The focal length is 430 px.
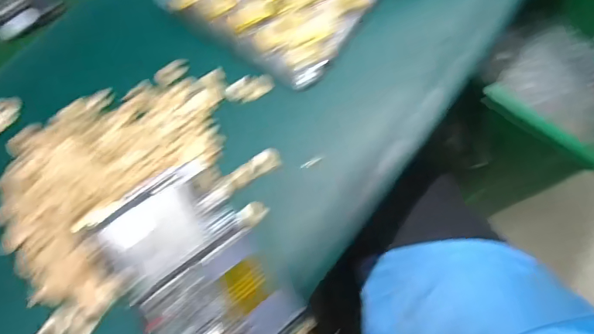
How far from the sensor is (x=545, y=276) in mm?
463

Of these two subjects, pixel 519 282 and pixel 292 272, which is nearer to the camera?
pixel 292 272

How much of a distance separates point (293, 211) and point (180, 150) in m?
0.113

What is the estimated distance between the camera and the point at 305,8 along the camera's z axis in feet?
1.285

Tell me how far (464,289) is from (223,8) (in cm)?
37.6

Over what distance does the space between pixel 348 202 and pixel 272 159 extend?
7.6 centimetres

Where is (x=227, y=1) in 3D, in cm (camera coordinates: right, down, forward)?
(-6.5, -15.7, 40.4)

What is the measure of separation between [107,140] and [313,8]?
0.708 feet

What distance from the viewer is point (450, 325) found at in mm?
437

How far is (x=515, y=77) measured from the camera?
0.626 m

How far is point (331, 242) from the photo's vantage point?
35.6cm

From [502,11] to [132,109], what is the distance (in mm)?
355

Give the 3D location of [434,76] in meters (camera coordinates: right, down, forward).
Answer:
(0.132, -0.088, 0.397)

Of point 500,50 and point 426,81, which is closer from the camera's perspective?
point 426,81

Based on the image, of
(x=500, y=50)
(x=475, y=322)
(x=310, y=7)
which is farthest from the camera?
(x=500, y=50)

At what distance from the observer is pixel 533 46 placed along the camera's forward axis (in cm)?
61.8

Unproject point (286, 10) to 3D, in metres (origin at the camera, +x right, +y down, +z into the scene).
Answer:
(-0.009, -0.145, 0.392)

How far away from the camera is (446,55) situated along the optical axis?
1.306 feet

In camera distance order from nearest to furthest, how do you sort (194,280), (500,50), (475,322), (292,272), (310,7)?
(194,280) < (292,272) < (310,7) < (475,322) < (500,50)

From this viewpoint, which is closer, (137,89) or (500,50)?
(137,89)

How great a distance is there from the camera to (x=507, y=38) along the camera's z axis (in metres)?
0.617

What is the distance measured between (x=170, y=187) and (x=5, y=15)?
1.102 ft

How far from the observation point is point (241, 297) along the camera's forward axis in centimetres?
25.2
